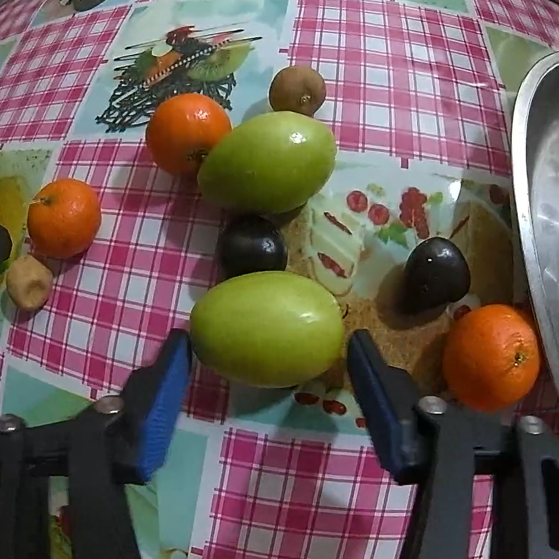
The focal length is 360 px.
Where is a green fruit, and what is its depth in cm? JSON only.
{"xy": [263, 327], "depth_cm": 10.3}
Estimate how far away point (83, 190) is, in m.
0.142
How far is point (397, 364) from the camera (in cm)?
12.8
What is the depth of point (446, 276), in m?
0.117
